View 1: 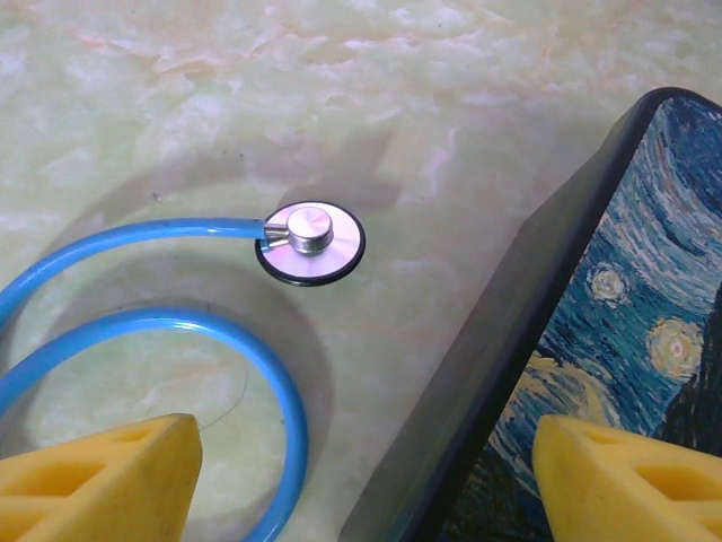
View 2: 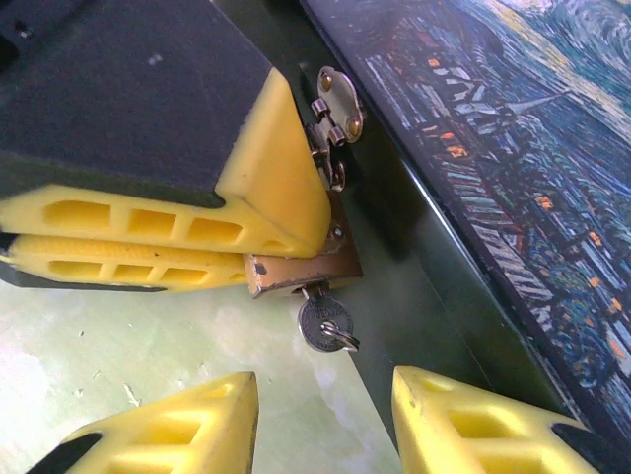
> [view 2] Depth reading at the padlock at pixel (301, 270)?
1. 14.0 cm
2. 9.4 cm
2
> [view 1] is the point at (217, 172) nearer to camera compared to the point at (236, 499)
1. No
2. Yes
1
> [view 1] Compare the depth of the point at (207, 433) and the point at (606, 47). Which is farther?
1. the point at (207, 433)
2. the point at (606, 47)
2
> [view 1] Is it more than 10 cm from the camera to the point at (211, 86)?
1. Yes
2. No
1
